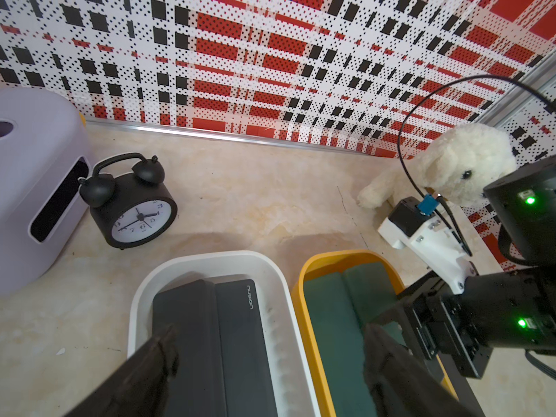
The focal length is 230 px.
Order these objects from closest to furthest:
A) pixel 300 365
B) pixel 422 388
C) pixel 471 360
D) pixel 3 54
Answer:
pixel 422 388
pixel 471 360
pixel 300 365
pixel 3 54

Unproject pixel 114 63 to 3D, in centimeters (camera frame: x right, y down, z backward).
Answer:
(-26.7, -22.1, -36.7)

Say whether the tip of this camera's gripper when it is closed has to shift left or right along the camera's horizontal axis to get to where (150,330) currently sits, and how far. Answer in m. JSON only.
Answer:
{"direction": "left", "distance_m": 0.135}

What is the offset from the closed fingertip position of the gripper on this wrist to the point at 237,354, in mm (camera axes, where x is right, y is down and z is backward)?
(-41, 101, -162)

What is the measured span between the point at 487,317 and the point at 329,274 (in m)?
0.161

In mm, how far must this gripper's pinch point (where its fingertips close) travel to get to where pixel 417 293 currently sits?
194

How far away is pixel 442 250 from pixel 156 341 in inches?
10.10

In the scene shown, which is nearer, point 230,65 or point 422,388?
point 422,388

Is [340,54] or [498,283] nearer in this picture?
[498,283]

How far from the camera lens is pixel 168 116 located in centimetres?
46.2

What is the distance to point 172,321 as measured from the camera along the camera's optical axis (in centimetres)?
24.5

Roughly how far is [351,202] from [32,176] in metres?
0.480

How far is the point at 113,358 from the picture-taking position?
0.242 m

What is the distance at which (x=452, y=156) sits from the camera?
0.349 m

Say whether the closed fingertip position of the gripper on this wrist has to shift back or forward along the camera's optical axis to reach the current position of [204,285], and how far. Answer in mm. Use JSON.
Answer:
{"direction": "forward", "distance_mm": 161}

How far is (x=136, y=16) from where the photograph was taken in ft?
1.067

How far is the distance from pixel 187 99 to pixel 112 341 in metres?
0.388

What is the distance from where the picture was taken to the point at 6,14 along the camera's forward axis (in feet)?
0.958

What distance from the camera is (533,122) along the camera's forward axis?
1.852 feet

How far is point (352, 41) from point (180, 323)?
0.493m

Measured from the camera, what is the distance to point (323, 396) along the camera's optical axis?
0.778ft

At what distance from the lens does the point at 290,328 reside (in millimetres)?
265

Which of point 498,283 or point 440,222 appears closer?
point 498,283

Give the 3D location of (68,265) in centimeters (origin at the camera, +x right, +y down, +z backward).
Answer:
(-25.1, 6.4, -27.1)

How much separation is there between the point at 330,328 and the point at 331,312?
0.057ft

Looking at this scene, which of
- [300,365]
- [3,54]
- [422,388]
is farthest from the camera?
[3,54]

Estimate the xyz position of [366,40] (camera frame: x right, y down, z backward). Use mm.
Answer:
(159, -284, -427)
